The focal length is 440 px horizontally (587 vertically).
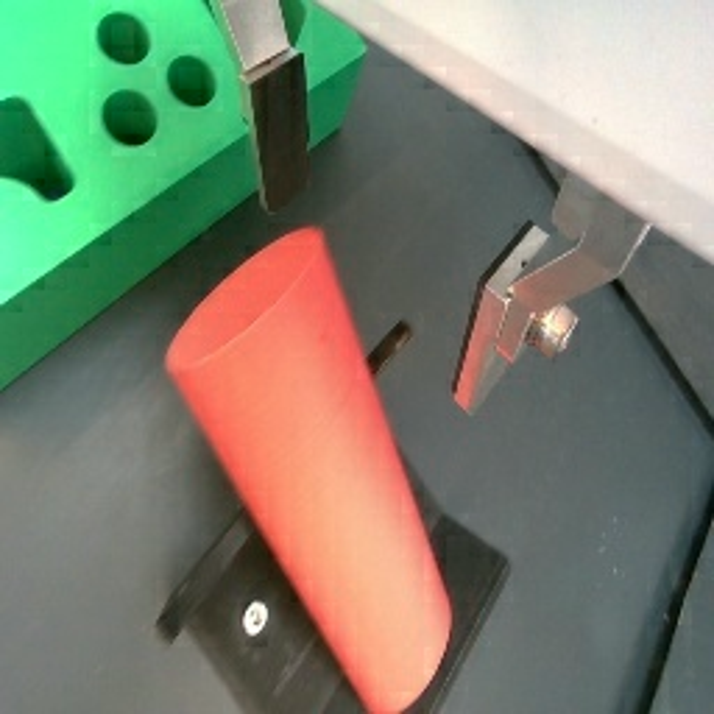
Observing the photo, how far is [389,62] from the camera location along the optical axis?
1.011 ft

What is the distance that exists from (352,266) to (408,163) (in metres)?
0.076

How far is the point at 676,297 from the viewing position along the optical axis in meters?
0.314

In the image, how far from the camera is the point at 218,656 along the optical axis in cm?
19.0

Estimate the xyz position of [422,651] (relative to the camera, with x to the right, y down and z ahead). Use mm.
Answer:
(31, 92, 179)

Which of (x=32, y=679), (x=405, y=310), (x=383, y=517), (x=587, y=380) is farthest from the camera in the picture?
(x=587, y=380)

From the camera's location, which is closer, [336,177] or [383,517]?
[383,517]

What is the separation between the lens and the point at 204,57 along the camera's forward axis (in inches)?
8.04

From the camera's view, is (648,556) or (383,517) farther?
(648,556)

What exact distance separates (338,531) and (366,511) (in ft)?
0.035

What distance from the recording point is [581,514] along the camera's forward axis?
27.6 cm

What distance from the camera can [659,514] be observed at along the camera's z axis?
0.296 meters

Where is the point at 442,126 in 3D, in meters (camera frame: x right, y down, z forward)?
(0.067, -0.124, 0.311)

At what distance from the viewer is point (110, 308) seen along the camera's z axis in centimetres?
21.3

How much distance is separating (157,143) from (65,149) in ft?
0.114

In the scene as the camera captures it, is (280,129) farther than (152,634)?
No

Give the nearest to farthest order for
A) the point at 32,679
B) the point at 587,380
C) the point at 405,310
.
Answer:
the point at 32,679 < the point at 405,310 < the point at 587,380

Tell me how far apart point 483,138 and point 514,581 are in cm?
23.1

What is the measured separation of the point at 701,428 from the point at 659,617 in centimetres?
12.0

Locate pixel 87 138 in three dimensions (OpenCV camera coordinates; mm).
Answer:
(-108, -68, 178)

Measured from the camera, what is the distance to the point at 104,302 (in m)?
0.207

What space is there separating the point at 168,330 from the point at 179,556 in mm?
83

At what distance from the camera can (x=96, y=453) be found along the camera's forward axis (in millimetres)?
198
